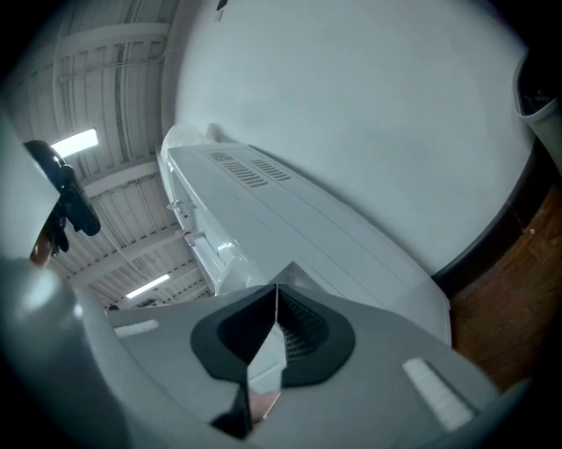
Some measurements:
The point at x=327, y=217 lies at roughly 23.7 centimetres from the camera.
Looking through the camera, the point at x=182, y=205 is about 27.1 centimetres away.
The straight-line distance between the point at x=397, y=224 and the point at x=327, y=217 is 18.4 centimetres.
